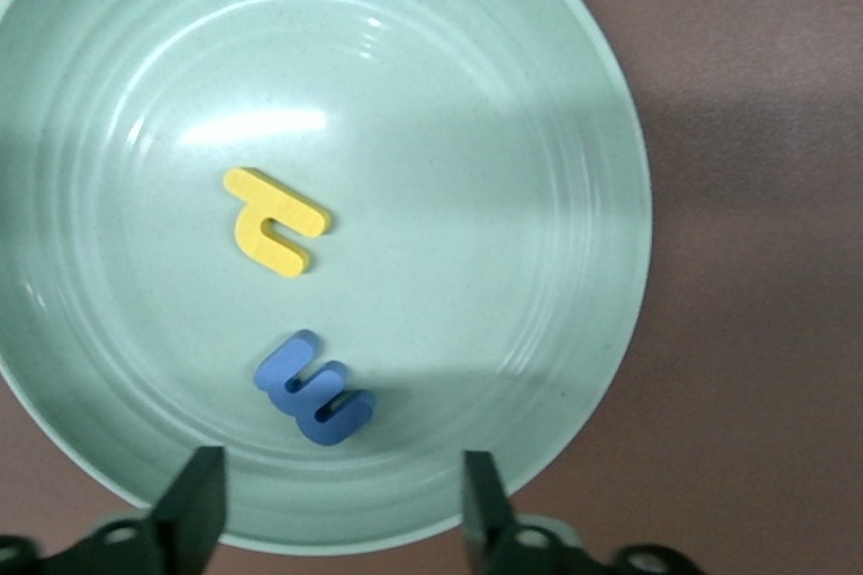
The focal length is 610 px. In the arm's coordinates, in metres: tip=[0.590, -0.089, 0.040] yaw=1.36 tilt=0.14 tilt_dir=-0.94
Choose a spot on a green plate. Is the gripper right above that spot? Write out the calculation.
Green plate: pixel (82, 71)
Going straight down, the gripper lands at: (360, 433)
Gap right in the image ≈ -0.079 m
Gap up in the image ≈ 0.117 m
Image right, in the arm's axes = (cos(yaw), sin(yaw)) = (cos(1.36), sin(1.36)) = (0.209, 0.978)
Image up, in the arm's axes = (-sin(yaw), cos(yaw)) = (-0.978, 0.209)
Move = gap right × image right + gap up × image up = -0.079 × (0.209, 0.978) + 0.117 × (-0.978, 0.209) = (-0.131, -0.053) m
Target = tip + move = (0.590, -0.089) + (-0.131, -0.053) = (0.459, -0.142) m
Length of the move = √((-0.131)² + (-0.053)²) = 0.141 m
Lined up (within 0.02 m)? 0.141 ≥ 0.02, so no
